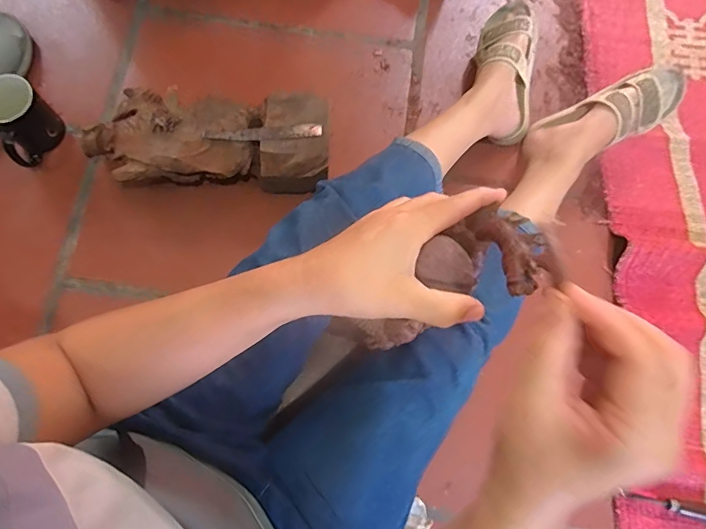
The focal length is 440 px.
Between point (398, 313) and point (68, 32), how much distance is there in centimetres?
85.3

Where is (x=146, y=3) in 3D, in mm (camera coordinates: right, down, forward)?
(-382, -481, 782)

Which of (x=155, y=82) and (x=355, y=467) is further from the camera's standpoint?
(x=155, y=82)

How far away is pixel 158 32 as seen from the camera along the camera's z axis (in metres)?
0.771

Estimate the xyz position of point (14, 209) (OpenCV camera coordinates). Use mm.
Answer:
(-529, -87, 646)

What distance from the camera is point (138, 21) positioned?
30.43 inches

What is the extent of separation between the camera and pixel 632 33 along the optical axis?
0.845 m

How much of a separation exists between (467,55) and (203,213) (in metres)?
0.546

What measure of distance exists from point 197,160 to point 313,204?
23.1cm

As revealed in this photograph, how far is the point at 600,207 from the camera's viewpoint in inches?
29.97

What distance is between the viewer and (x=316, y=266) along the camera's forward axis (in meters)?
0.282

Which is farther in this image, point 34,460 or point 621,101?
point 621,101

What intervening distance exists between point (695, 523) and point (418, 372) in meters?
0.494

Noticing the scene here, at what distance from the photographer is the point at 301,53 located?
0.791 meters

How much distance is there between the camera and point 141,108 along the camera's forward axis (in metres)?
0.642

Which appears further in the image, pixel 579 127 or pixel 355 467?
pixel 579 127

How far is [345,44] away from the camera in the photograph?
2.638 feet

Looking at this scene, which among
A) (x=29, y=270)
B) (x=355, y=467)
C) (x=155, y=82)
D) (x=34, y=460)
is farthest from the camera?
(x=155, y=82)

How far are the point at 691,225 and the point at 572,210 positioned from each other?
191mm

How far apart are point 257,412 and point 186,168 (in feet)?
1.224

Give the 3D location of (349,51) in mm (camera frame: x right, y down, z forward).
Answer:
(-10, -387, 802)

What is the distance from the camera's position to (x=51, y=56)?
0.739 meters

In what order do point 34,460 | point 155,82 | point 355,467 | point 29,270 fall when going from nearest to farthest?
point 34,460 < point 355,467 < point 29,270 < point 155,82
